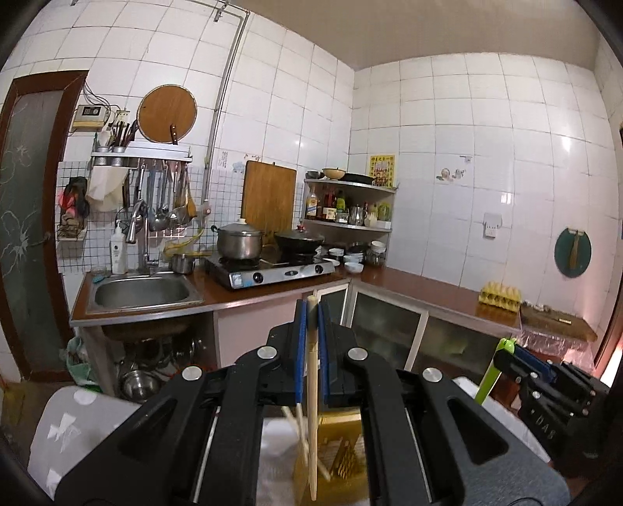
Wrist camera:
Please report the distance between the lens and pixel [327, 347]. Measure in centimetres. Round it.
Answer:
I'd say 8 cm.
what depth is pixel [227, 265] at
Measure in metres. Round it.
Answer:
That's 1.15 m.
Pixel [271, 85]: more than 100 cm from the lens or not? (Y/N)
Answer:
Y
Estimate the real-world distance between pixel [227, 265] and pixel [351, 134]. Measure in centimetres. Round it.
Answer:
About 178 cm, straight-line.
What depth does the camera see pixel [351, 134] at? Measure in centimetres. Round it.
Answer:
About 217 cm from the camera.
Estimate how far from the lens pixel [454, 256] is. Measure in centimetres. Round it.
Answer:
Depth: 156 cm.
